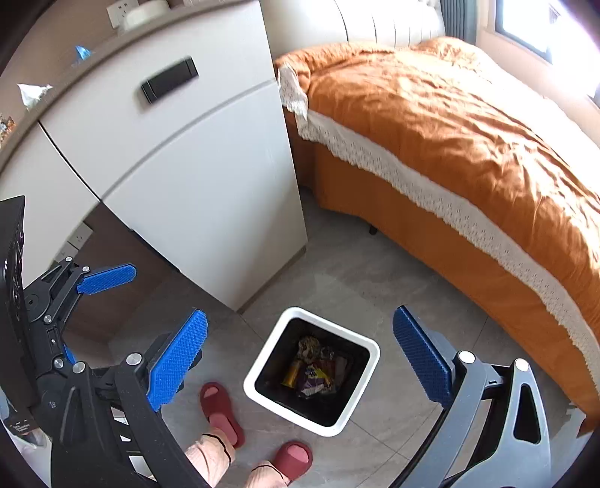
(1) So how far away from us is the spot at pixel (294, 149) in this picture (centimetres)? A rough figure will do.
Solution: I'd say 65 cm.
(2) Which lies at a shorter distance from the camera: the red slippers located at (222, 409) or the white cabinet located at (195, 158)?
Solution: Looks like the white cabinet.
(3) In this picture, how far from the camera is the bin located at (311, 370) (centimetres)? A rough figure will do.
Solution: It's roughly 55 cm from the lens.
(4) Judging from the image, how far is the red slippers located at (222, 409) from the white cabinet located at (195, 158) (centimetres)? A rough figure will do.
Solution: Best guess: 68 cm.
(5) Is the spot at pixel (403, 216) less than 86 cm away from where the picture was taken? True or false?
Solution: true
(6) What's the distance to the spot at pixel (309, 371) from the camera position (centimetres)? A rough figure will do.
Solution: Approximately 55 cm.
